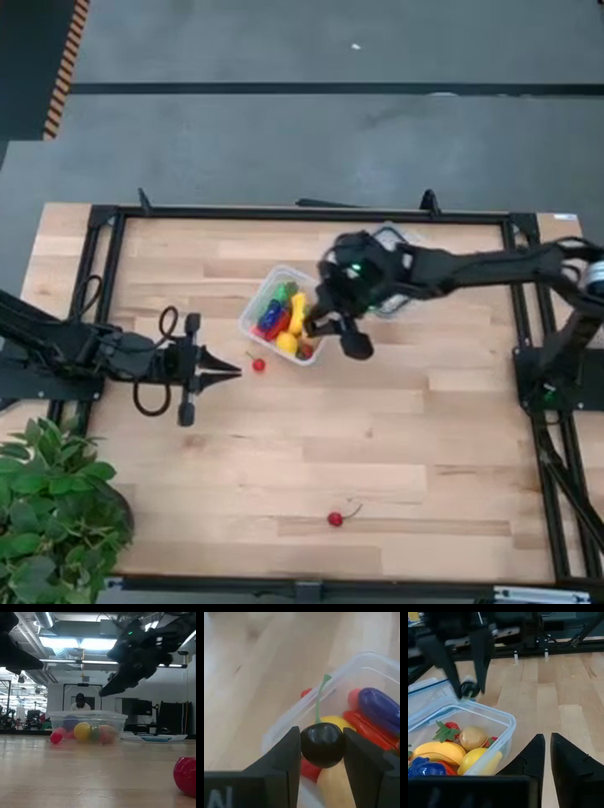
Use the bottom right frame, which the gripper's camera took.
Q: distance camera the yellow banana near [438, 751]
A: approximately 10.1 inches
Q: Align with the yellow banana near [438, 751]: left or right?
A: left
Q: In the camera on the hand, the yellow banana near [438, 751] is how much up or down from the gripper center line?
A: down by 3.4 inches
